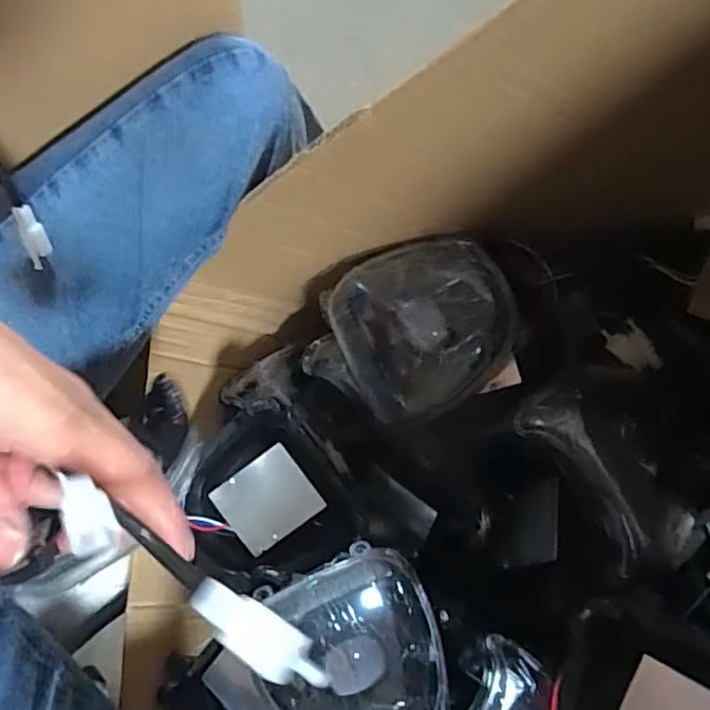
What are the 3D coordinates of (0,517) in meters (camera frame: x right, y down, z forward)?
(-0.103, 0.047, 0.177)

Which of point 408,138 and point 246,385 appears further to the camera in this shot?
point 246,385

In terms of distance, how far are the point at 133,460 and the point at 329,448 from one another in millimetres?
330

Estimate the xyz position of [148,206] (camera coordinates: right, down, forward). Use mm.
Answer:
(-131, -94, 406)

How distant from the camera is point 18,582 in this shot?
0.976 ft

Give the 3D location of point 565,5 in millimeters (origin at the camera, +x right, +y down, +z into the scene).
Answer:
(87, -145, 286)

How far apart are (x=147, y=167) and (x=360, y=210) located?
0.143 m

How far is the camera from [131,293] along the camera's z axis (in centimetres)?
42.5

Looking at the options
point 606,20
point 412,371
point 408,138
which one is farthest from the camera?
point 412,371

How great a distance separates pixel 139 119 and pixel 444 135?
0.609ft

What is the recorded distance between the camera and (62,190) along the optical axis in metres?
0.394

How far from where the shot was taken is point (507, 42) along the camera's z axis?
0.305 metres

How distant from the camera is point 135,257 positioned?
16.30 inches

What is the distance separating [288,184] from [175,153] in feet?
0.240

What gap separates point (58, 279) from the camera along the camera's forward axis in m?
0.401

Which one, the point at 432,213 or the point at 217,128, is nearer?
the point at 217,128

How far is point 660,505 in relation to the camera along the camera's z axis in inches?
16.94

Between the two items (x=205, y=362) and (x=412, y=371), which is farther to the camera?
(x=205, y=362)

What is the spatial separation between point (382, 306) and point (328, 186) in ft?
0.370

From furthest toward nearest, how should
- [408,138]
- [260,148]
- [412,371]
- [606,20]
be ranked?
[412,371] → [260,148] → [408,138] → [606,20]

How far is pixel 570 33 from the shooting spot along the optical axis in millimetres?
301

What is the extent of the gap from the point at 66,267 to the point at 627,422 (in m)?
0.378

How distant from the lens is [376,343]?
0.505m
